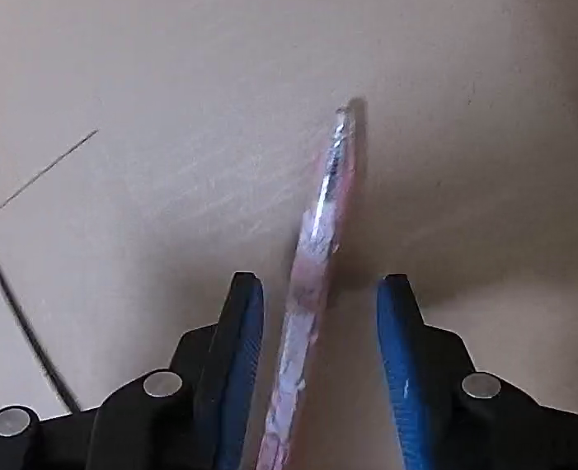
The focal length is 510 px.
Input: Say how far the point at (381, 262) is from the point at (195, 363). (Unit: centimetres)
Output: 6.5cm
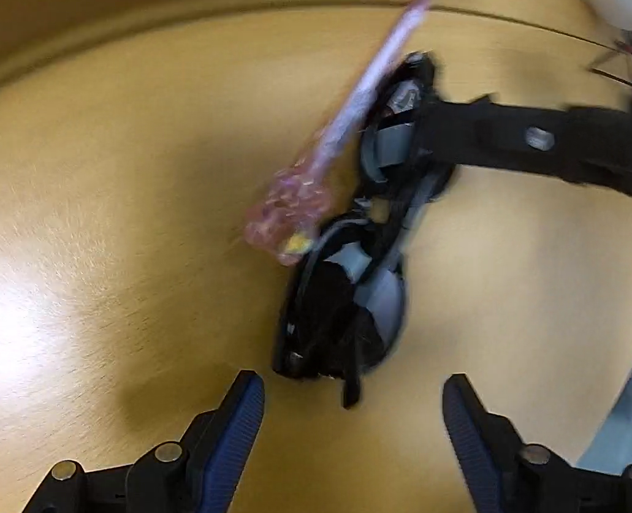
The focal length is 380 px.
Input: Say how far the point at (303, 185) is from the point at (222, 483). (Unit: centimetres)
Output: 9.5cm
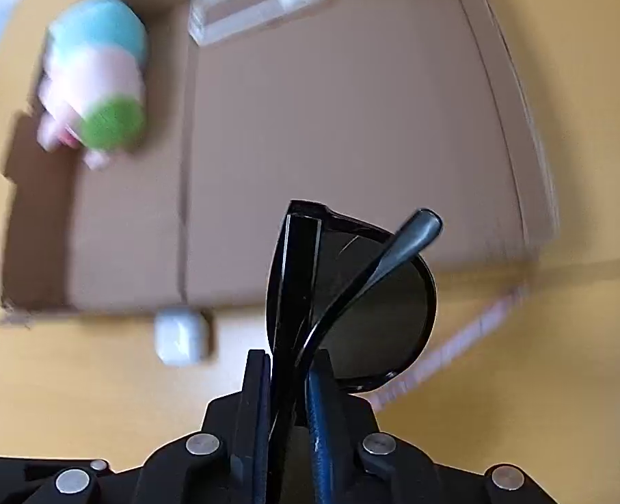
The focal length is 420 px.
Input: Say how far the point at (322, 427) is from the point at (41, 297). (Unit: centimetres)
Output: 40.0cm
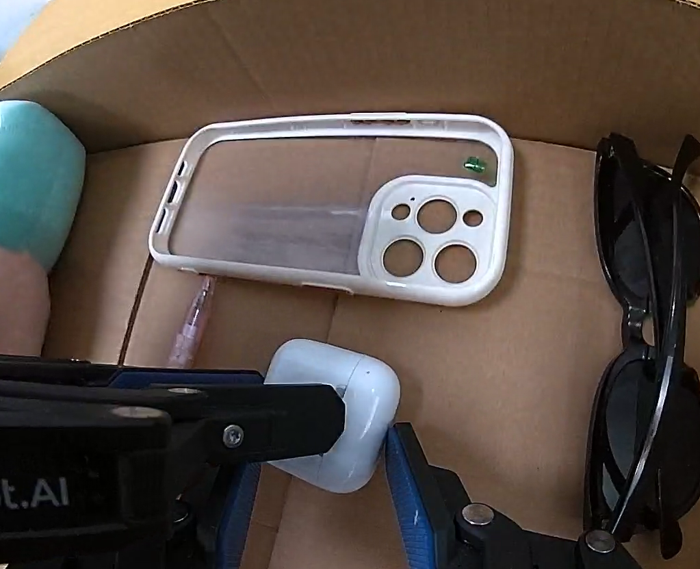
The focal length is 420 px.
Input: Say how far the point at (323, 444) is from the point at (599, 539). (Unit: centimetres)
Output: 7.0cm
